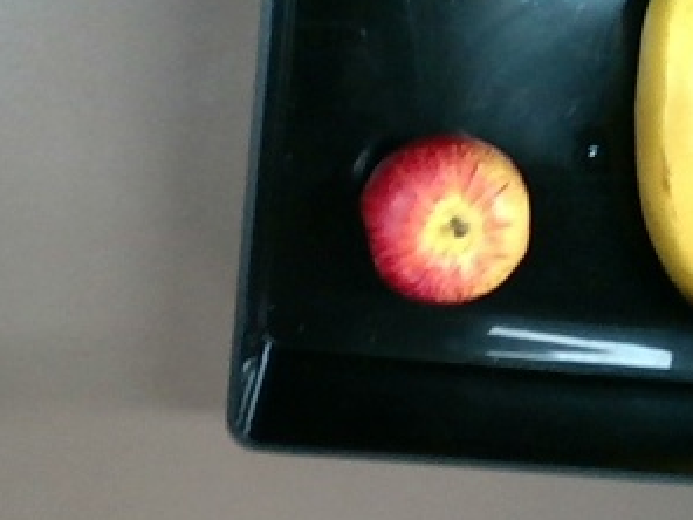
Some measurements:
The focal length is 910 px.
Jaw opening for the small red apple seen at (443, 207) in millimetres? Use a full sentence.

The physical width of the small red apple seen at (443, 207) comes out to 69 mm.

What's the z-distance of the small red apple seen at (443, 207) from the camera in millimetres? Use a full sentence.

The z-distance from the camera to the small red apple seen at (443, 207) is 376 mm.

